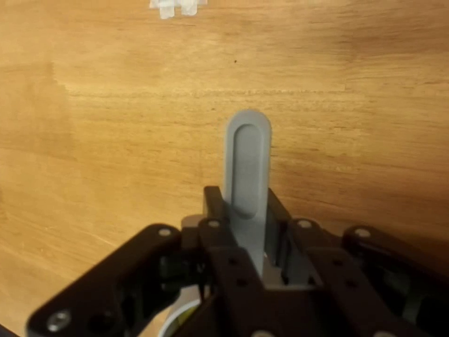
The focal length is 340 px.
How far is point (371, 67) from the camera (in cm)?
19.5
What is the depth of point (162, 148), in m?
0.288
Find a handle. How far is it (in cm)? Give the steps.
Position in the image: (248, 168)
Edges: (223, 191), (268, 193)
Span in the image = √((268 - 223)² + (193 - 191)²) = 45 px
Real span ≈ 1.9 cm
Depth = focal length · real span / span in the image = 340 · 1.9 / 45 = 14.4 cm
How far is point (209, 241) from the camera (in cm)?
11.6
